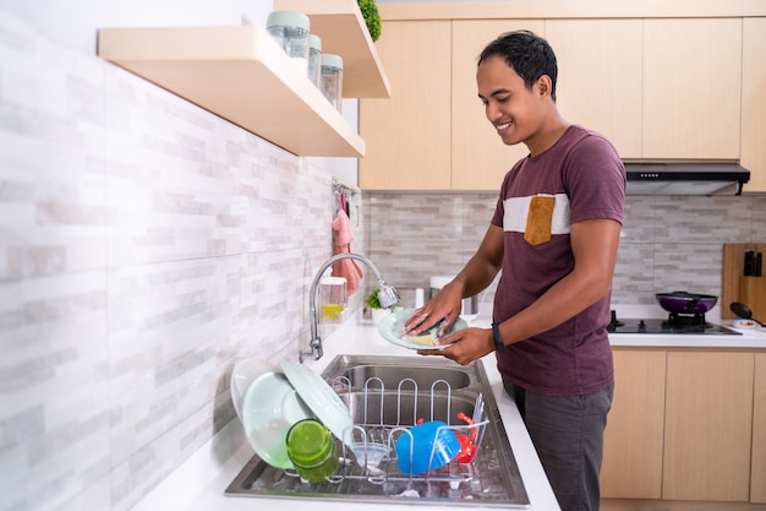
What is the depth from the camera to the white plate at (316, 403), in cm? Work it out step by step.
Edges: (280, 362), (352, 445)
True span across the line of sight ≈ 19.2 cm
Apparent span = √((352 − 280)² + (445 − 362)²) = 110 px
Focal length ≈ 600 px
Depth = focal length × true span / apparent span = 600 × 19.2 / 110 = 104.7 cm
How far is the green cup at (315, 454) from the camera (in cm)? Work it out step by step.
Edges: (311, 418), (311, 483)
True span across the line of sight ≈ 10.0 cm
Apparent span = 483 − 418 = 65 px
Depth = focal length × true span / apparent span = 600 × 10.0 / 65 = 92.3 cm
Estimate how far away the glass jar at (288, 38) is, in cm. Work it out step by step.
Edges: (306, 15), (306, 74)
True span across the line of sight ≈ 9.5 cm
Apparent span = 74 − 15 = 59 px
Depth = focal length × true span / apparent span = 600 × 9.5 / 59 = 96.6 cm
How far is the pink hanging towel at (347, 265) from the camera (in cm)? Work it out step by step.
Edges: (336, 214), (354, 293)
True span across the line of sight ≈ 29.4 cm
Apparent span = √((354 − 336)² + (293 − 214)²) = 81 px
Depth = focal length × true span / apparent span = 600 × 29.4 / 81 = 217.8 cm
